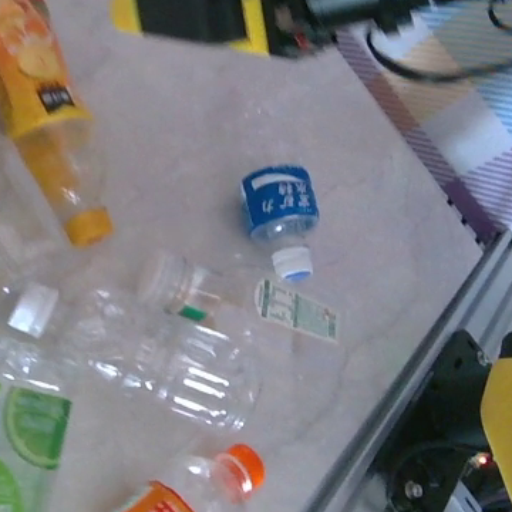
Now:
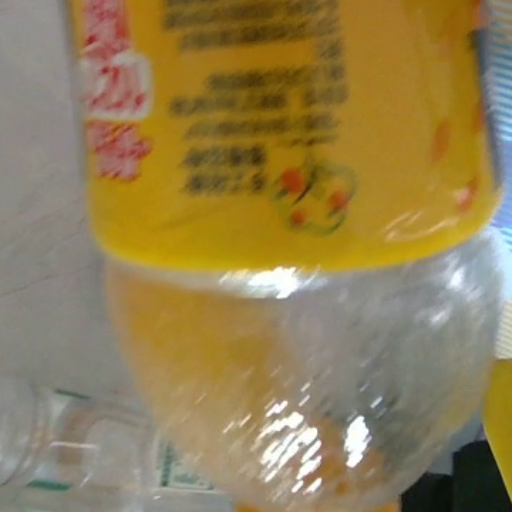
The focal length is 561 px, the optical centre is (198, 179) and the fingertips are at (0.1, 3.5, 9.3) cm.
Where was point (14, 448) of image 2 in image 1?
[172, 287]
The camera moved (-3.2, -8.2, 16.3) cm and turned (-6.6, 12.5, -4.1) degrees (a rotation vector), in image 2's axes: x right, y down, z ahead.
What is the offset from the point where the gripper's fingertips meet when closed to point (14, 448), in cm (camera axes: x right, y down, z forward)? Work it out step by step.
Same point in image 1: (172, 287)
Lens distortion: small
Corrected for the turn = (172, 287) rotated by (6.6, -12.5, 4.1) degrees = (42, 217)
Parallax in y = 217 − 448 = -231 px
Pixels from centre = 217 − 179 = 38 px
Depth = (focal length × move down − pixels from centre × move ahead) ÷ parallax = (561 × (-8.2) − 38 × 16.3) ÷ (-231) = (-4600.2 − 619.4) ÷ (-231) = -5219.6 ÷ (-231) = 22.6 cm
Right of the camera ≈ -7.5 cm
Down from the camera ≈ 11.0 cm
From the fingertips = (right, down, depth) − fingertips = (-7.5, 11.0, 22.6) − (0.1, 3.5, 9.3) = (-7.6, 7.5, 13.3) cm
Is that point where the fingertips would close? no
